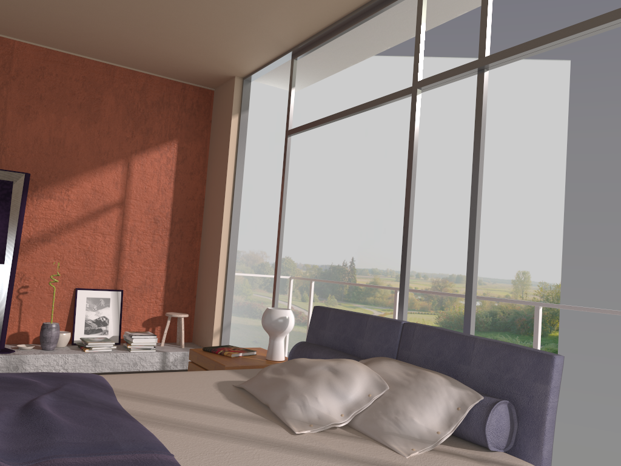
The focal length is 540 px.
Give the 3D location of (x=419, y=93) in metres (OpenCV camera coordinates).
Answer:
(0.70, -0.89, 3.42)

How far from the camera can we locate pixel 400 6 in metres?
3.97

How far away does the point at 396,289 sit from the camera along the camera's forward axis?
4523 millimetres

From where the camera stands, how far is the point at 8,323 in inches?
199

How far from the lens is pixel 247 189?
23078 mm

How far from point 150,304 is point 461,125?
62.1 ft

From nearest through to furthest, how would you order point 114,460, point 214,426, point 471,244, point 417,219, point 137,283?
point 114,460 → point 214,426 → point 471,244 → point 137,283 → point 417,219

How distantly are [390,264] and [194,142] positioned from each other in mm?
16826

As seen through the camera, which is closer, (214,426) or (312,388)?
(214,426)

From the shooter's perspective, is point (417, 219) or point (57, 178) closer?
point (57, 178)

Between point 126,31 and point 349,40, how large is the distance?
6.50 feet

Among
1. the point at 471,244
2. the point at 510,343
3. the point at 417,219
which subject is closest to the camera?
the point at 510,343

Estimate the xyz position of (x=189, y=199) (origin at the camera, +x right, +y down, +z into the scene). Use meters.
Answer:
(-1.35, -0.37, 6.01)

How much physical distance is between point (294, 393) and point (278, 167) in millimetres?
21059

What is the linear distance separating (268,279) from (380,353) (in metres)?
20.0

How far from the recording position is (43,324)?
488 cm

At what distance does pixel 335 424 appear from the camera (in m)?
2.10

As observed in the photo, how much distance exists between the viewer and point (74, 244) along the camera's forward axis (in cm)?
537

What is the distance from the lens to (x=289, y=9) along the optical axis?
13.6 ft

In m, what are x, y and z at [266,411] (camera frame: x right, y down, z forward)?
(-0.19, 0.76, 2.29)

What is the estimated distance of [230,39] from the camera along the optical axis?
4.76 meters

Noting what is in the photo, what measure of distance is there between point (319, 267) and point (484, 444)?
20464 mm

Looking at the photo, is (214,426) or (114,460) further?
(214,426)
